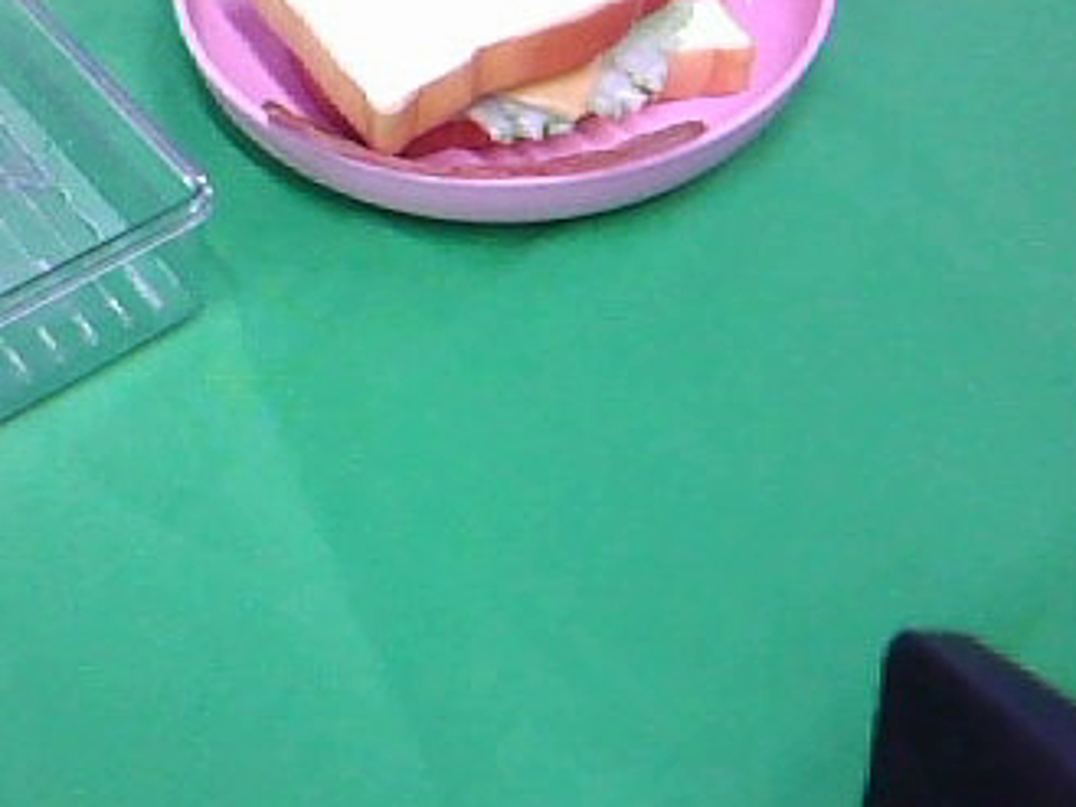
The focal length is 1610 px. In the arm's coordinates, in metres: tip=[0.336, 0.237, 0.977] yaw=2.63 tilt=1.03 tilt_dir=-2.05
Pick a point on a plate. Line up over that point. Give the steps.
Plate: pixel (590, 171)
Spot straight below the gripper: below the picture
Offset right in the picture ≈ 0.069 m
Offset up in the picture ≈ 0.269 m
Picture right, in the arm's axes = (cos(yaw), sin(yaw)) = (cos(2.63), sin(2.63)) = (-0.872, 0.490)
Picture up, in the arm's axes = (-sin(yaw), cos(yaw)) = (-0.490, -0.872)
Move = offset right × picture right + offset up × picture up = 0.069 × (-0.872, 0.490) + 0.269 × (-0.490, -0.872) = (-0.192, -0.201) m
Target = tip + move = (0.336, 0.237) + (-0.192, -0.201) = (0.144, 0.036) m
Distance to move = √((-0.192)² + (-0.201)²) = 0.278 m
Lined up before the move (within 0.02 m)? 0.278 ≥ 0.02, so no
